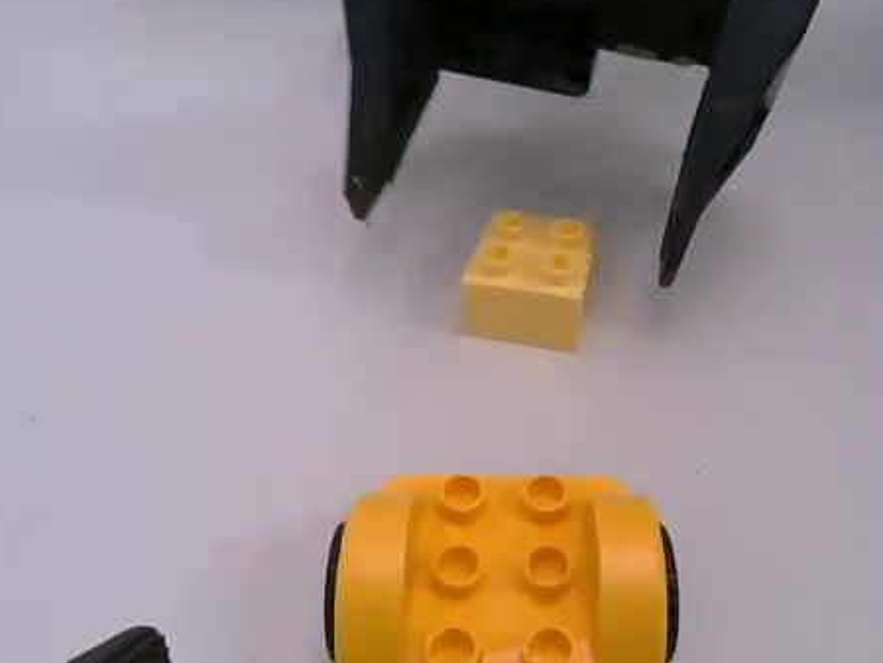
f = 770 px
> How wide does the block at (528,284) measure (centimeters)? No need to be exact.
3 centimeters
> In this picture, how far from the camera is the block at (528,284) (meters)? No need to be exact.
0.20 meters
